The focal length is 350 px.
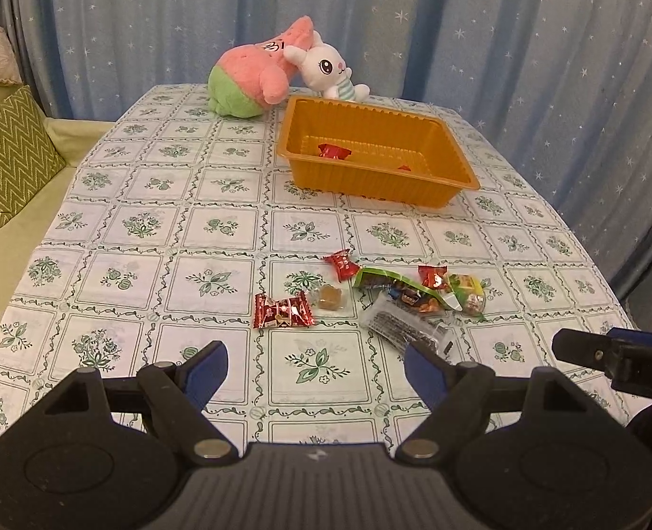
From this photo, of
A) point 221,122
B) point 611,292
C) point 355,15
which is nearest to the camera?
point 611,292

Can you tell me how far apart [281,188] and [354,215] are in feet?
0.346

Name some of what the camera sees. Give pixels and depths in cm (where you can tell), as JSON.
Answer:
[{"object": "white bunny", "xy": [327, 72], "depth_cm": 58.0}, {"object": "orange tray", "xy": [379, 184], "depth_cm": 44.4}, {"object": "green packet", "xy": [403, 288], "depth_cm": 33.5}, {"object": "red candy", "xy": [282, 311], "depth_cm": 31.3}, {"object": "small brown caramel", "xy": [330, 296], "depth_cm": 33.5}, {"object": "clear dark packet", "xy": [405, 327]}]

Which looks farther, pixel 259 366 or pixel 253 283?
pixel 253 283

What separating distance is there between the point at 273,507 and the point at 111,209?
44.2 cm

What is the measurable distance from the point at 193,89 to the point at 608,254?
1481 millimetres

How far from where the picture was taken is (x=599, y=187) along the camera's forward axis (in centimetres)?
97.7

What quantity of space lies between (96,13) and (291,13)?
677 mm

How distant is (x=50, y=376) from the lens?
0.755 ft

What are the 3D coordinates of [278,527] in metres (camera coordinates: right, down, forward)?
(-0.007, 0.039, 0.042)

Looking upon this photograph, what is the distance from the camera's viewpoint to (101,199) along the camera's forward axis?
0.395 metres

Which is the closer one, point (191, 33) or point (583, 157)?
point (191, 33)

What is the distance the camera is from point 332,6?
740 millimetres

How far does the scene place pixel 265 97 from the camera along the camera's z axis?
20.80 inches

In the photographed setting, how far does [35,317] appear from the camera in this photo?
262 millimetres

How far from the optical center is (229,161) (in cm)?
48.9

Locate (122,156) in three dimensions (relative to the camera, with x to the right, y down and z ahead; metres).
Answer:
(-0.313, -0.167, 0.467)

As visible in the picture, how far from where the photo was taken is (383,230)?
0.431 meters
